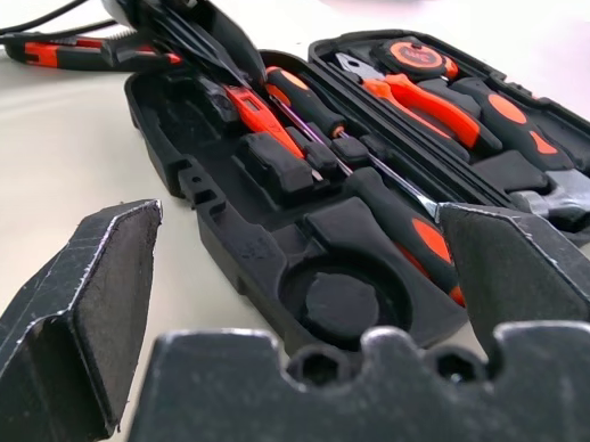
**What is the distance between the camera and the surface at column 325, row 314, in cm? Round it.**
Maybe 19cm.

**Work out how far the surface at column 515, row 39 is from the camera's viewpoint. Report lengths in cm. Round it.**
Depth: 54cm.

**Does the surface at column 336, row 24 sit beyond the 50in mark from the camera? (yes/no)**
no

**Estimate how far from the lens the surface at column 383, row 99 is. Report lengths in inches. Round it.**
Around 12in.

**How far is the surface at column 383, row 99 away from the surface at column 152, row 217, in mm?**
approx 251mm

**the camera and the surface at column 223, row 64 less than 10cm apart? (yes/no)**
no

